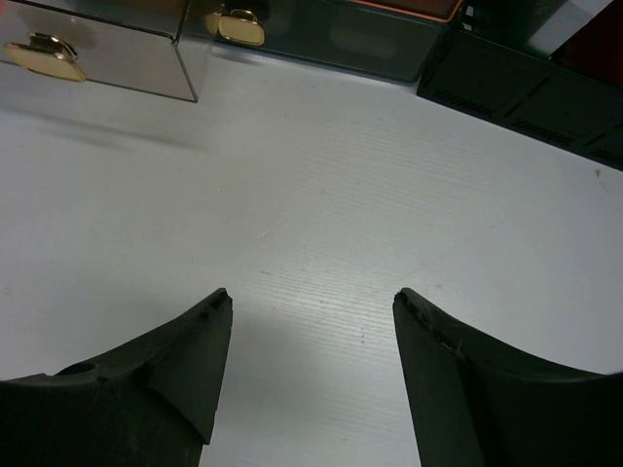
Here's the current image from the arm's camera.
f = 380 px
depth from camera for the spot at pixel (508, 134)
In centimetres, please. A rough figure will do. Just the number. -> 37
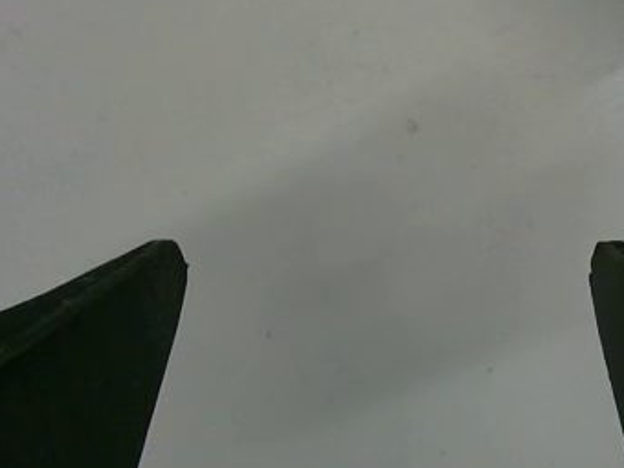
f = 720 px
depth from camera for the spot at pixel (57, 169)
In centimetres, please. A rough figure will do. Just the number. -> 44
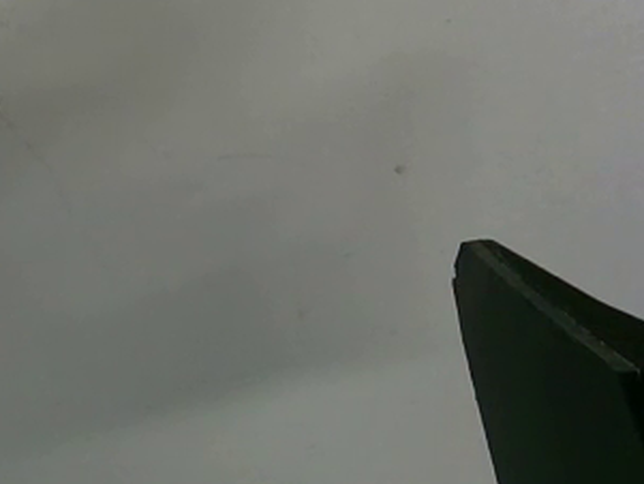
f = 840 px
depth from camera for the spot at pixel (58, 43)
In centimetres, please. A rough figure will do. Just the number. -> 24
